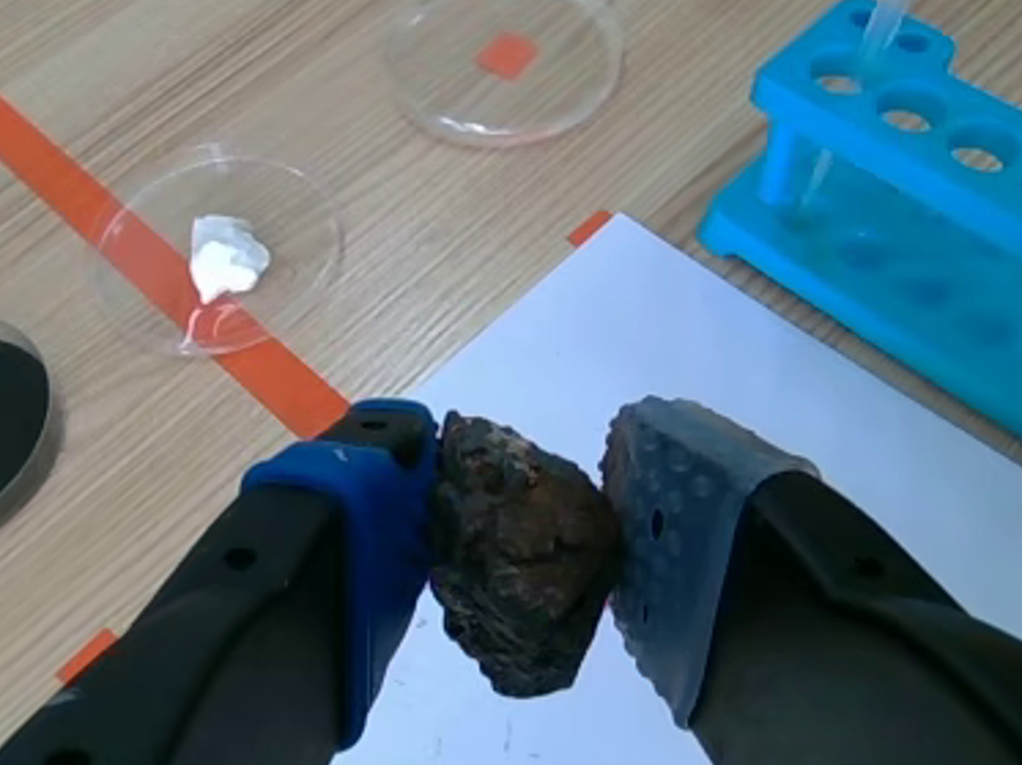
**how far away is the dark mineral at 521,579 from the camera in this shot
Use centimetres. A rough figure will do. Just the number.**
14

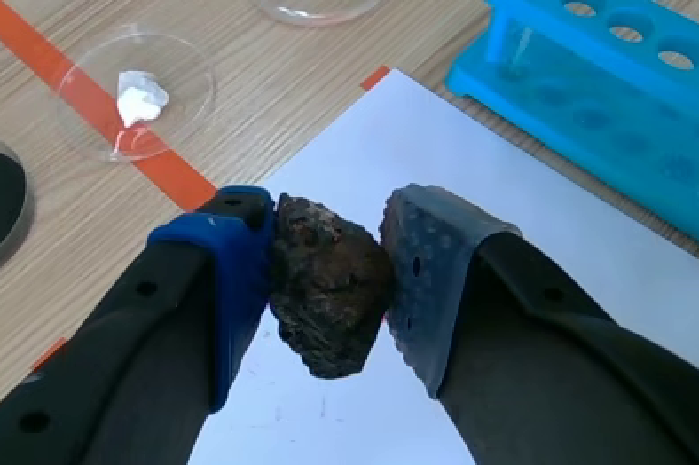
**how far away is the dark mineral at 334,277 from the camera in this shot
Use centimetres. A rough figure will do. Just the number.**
14

